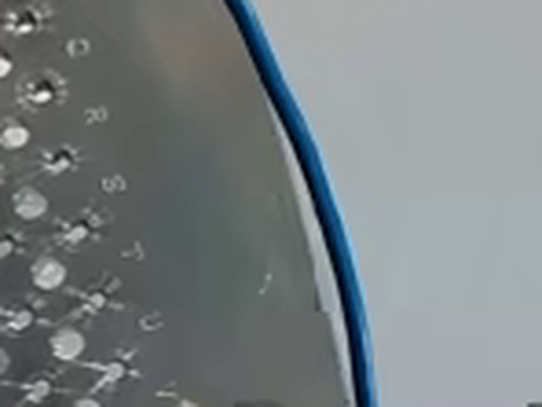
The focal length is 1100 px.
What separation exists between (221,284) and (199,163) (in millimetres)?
35

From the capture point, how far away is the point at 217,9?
333 mm

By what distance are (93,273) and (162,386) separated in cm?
3.7

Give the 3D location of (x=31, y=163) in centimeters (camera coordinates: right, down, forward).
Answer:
(-6.6, -1.1, 31.7)

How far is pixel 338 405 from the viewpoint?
0.314 m

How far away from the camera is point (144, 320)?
1.023ft

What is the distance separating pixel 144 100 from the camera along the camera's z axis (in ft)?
1.065

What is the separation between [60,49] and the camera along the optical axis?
324 mm

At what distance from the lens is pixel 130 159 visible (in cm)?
32.1

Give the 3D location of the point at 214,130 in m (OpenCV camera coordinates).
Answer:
(-0.016, -0.021, 0.326)

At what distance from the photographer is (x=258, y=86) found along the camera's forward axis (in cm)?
33.0

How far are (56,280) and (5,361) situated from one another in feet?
0.084

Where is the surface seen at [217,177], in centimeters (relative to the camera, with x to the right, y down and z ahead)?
(-1.5, -0.7, 32.3)

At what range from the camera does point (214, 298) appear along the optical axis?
1.035 feet

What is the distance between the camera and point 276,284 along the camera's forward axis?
31.9cm

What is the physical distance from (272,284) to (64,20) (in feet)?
0.309
